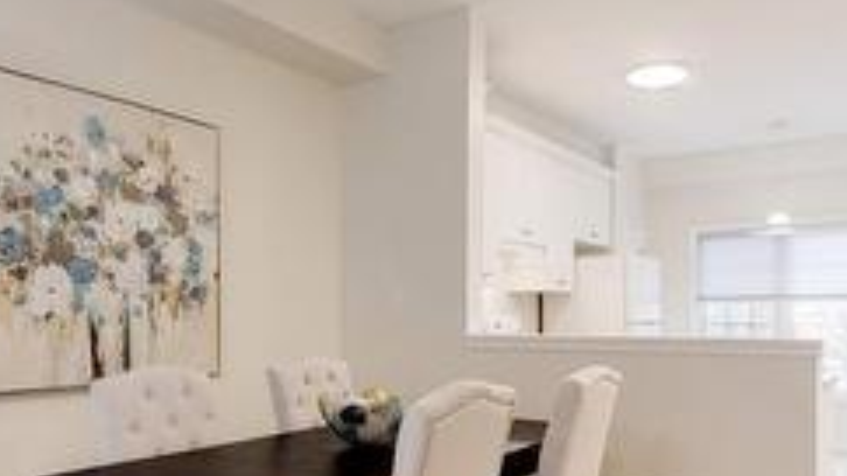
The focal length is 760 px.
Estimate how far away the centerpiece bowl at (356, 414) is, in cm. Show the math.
Edge pixels: (319, 412), (403, 412)
True size: about 27.3 cm
Size in the image = 403 - 319 = 84 px
Depth = focal length * true size / size in the image = 760 * 27.3 / 84 = 247.0 cm
